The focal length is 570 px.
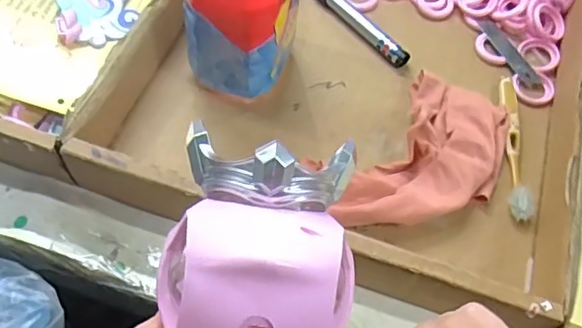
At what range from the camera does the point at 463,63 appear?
1.718 ft

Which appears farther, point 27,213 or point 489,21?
point 489,21

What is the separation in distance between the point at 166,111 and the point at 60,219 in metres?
0.12

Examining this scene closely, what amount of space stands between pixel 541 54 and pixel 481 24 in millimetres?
61

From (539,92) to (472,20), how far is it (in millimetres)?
92

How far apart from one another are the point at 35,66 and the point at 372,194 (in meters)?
0.28

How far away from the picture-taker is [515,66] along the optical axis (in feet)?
1.69

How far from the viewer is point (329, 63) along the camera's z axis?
1.666ft

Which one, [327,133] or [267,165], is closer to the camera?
[267,165]

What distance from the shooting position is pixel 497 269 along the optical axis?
1.381 feet

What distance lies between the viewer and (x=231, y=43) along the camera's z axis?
0.42 m

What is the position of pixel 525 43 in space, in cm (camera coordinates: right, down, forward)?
(21.7, -11.1, 53.3)

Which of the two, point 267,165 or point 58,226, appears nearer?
point 267,165

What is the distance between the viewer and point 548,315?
34.9 centimetres

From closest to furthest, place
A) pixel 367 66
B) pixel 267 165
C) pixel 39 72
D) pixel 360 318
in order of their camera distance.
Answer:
pixel 267 165 < pixel 360 318 < pixel 39 72 < pixel 367 66

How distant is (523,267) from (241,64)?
0.847 ft

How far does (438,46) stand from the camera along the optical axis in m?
0.53

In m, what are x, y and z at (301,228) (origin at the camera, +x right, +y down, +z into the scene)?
(0.004, 0.026, 0.228)

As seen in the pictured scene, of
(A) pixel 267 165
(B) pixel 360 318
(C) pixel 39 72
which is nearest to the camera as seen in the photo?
(A) pixel 267 165

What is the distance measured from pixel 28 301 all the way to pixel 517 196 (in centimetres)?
35.3

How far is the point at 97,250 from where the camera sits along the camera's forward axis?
404 millimetres

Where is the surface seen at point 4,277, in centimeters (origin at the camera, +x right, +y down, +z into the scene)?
(-18.8, 7.4, 37.4)

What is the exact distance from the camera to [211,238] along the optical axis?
22.4cm
